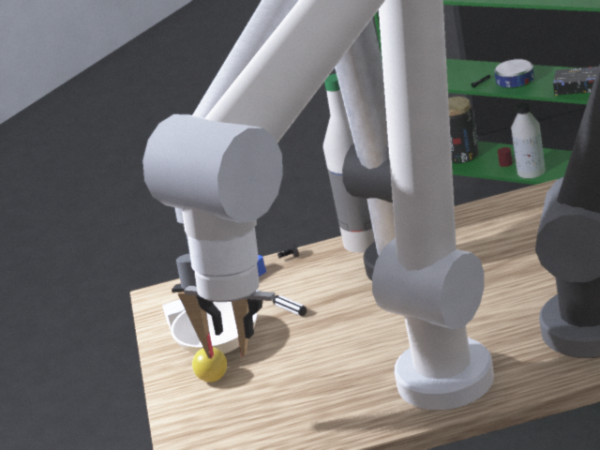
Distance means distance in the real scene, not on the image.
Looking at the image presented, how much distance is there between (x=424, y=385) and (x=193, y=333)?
43.6cm

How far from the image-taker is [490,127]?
14.300ft

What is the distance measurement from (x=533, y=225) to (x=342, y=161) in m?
0.334

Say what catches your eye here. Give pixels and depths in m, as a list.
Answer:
- ball (209, 367): 2.037 m

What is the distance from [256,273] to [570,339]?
575 millimetres

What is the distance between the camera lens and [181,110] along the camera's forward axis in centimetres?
501.1

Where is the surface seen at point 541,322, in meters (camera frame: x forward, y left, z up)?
(1.980, -0.342, -0.138)

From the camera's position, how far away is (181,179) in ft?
4.865

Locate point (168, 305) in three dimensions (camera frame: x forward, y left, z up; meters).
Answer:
(2.219, 0.209, -0.127)

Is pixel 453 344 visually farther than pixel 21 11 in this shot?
No

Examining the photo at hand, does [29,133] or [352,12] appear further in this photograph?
[29,133]

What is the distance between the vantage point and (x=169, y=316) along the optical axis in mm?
2195

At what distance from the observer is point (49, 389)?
3.582 meters

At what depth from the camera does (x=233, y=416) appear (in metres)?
1.981

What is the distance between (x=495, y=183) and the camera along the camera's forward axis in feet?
13.379

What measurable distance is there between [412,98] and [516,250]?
0.559 metres

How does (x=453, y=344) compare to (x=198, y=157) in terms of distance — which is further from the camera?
(x=453, y=344)

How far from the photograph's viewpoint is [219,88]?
1848 mm
